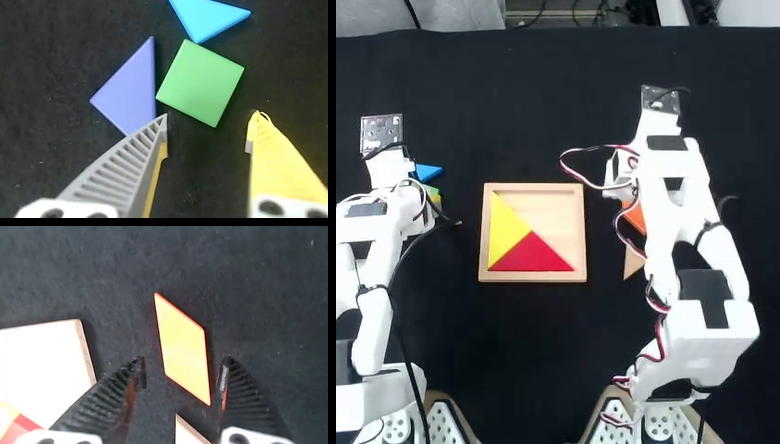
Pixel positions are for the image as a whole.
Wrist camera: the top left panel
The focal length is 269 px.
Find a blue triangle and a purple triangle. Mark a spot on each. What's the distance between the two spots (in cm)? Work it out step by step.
Blue triangle: pixel (204, 15), depth ~ 14.0 cm
Purple triangle: pixel (128, 91), depth ~ 13.7 cm
Gap in the image plane ~ 5.5 cm
Depth gap = 14.0 - 13.7 = 0.3 cm
Straight-line distance = sqrt(gap in the image plane**2 + depth gap**2) = sqrt(5.5**2 + 0.3**2) = 5.5 cm
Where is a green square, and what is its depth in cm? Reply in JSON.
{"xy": [200, 82], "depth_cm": 13.7}
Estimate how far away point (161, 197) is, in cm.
14.4
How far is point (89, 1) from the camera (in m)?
0.150
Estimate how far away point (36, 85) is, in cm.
14.8
